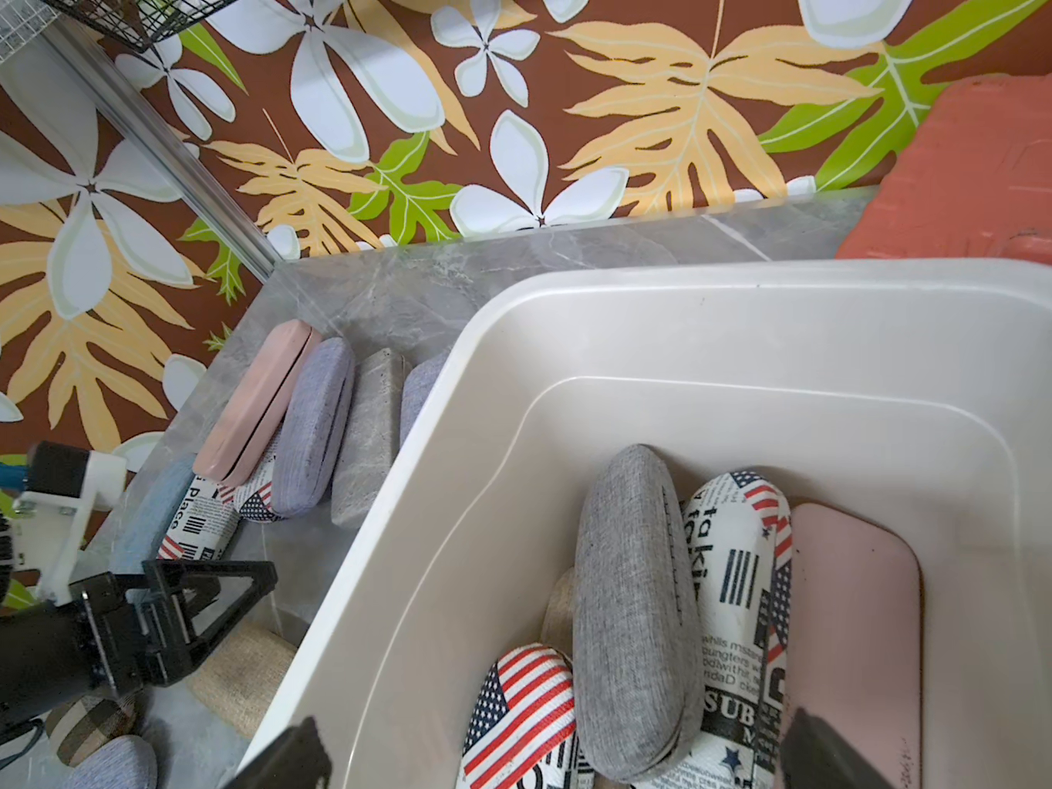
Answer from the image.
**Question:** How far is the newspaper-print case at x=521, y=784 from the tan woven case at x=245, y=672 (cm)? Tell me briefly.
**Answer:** It's about 26.1 centimeters.

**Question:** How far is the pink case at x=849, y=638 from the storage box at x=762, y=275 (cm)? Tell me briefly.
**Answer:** It's about 16.0 centimeters.

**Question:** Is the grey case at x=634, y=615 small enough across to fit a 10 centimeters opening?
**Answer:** Yes

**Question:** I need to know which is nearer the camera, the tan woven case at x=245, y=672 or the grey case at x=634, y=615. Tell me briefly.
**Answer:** The grey case.

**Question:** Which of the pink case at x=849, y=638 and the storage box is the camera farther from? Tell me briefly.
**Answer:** Farther: the pink case

